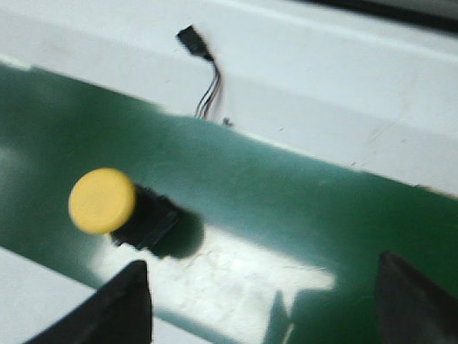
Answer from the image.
The yellow button at (102, 195) is roughly 36 millimeters across.
